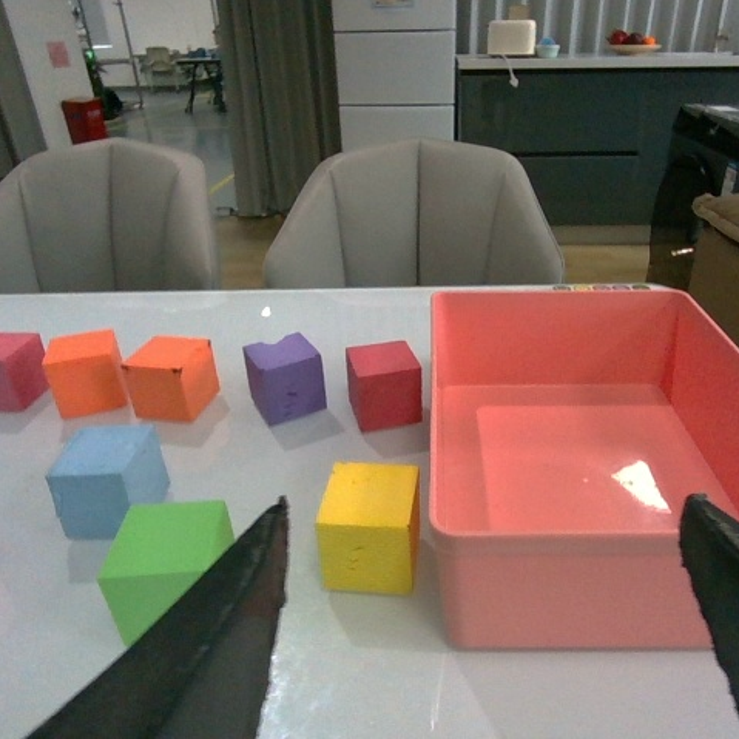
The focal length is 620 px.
At what distance from the camera does the rough blue block at pixel (110, 468) appear?
about 43.2 centimeters
How much do the fingers need to go left or right to get in line with the rough blue block at pixel (110, 468)?
left: 22.0 centimeters
